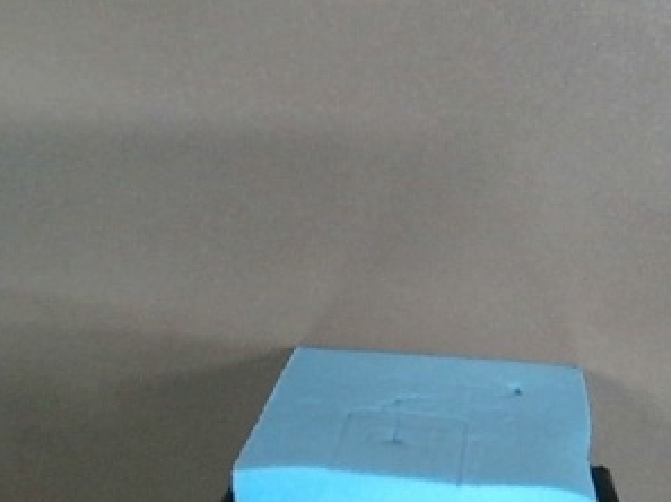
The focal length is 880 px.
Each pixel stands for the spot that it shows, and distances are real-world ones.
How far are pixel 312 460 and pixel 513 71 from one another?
0.085 metres

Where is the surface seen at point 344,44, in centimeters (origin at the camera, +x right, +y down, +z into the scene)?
(0.2, -4.1, 17.5)

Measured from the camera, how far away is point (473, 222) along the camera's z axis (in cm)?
17.8

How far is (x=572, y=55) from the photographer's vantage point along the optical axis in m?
0.168

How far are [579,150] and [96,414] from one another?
0.389 feet

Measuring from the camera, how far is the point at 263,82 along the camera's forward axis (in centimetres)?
17.9

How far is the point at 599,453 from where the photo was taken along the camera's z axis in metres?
0.186

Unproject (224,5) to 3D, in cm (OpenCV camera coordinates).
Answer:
(-2.2, -4.9, 17.8)

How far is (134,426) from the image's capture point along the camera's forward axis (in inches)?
7.94

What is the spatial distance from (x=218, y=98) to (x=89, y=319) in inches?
2.20

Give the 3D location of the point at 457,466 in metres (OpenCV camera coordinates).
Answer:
(0.019, 0.033, 0.135)

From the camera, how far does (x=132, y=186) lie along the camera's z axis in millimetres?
189

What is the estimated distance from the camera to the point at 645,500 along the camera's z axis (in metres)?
0.187

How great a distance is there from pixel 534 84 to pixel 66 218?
101mm

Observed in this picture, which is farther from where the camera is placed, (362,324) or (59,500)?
(59,500)

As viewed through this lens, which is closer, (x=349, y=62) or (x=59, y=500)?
(x=349, y=62)

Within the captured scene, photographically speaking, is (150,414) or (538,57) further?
(150,414)

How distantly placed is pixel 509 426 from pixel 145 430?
0.286ft

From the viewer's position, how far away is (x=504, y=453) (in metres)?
0.141

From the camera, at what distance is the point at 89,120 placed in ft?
0.617

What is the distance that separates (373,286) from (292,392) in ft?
0.102
